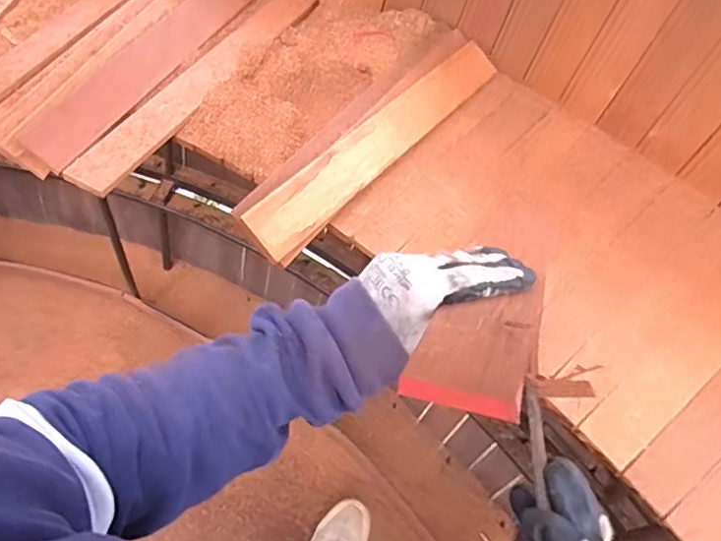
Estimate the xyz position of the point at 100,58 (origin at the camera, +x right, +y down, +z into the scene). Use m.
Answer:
(-0.359, -0.292, 0.742)

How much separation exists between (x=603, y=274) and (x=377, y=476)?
792 millimetres

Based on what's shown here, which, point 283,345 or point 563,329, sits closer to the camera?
point 283,345

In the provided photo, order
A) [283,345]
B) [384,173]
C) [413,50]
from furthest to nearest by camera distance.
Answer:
[413,50], [384,173], [283,345]

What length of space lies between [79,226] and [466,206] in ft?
4.189

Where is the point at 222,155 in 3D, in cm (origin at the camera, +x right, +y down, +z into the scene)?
(-18.1, -14.9, 72.4)

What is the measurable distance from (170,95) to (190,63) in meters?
0.082

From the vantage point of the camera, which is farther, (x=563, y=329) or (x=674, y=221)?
(x=674, y=221)

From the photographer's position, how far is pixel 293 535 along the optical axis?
4.151 feet

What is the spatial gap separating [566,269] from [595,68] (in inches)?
12.85

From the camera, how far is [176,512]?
0.380m

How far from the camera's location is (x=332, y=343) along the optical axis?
1.277 ft

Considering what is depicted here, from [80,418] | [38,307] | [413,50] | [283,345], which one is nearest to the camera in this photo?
[80,418]

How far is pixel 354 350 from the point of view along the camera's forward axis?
391 millimetres

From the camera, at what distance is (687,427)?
2.071ft

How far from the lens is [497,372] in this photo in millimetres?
317

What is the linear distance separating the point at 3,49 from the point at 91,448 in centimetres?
73.6

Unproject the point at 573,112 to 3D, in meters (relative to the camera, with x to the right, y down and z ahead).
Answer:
(0.315, -0.238, 0.891)

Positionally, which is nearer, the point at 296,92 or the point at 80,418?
the point at 80,418

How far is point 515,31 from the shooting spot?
2.888 ft

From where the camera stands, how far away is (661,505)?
577 millimetres

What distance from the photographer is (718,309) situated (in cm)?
72.3

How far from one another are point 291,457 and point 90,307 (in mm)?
639
